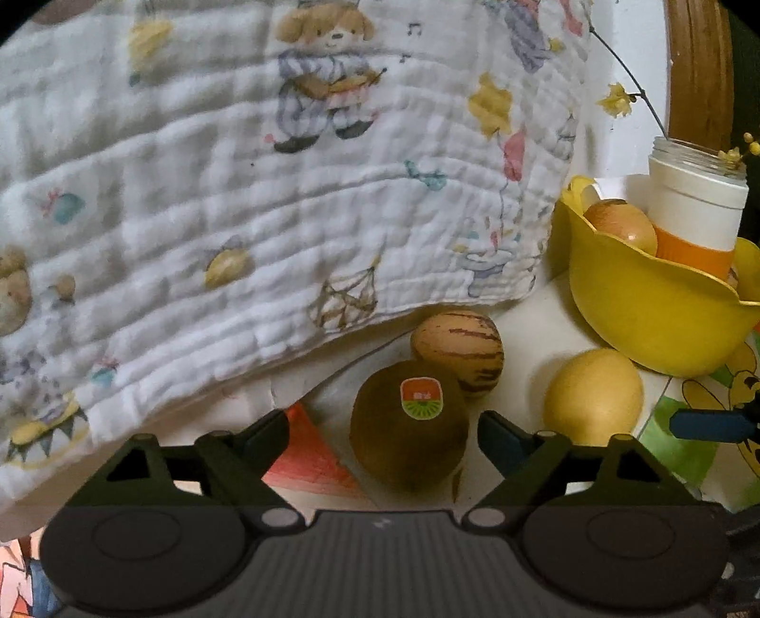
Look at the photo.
**What's the depth of the small brown round fruit at (460, 340) in this frame in centimeters? Just the number.**
18.2

**To pick up the kiwi, how wide is it across in centimeters? Just the number.**
5.3

**How much distance separates the camera from the kiwi in centimeters? Just the number.**
14.1

**What distance is there between the small brown round fruit at (460, 340) and the kiwi at (410, 423) in centimeters? Just the number.**
6.1

